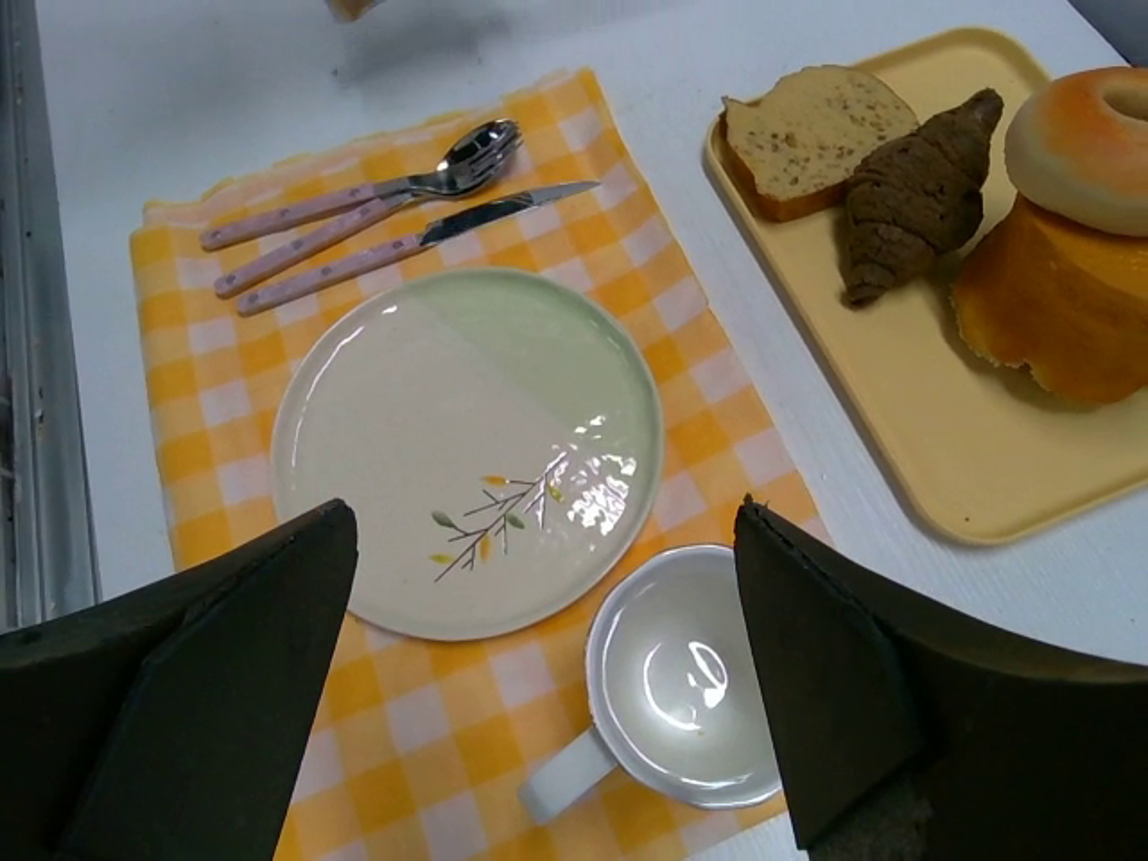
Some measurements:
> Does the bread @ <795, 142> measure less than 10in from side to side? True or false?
true
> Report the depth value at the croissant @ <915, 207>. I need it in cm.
roughly 37.2cm
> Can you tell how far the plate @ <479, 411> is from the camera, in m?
roughly 0.387m
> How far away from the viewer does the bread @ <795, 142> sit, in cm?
roughly 41.8cm
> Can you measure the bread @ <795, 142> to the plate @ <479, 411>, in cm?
roughly 24.8cm
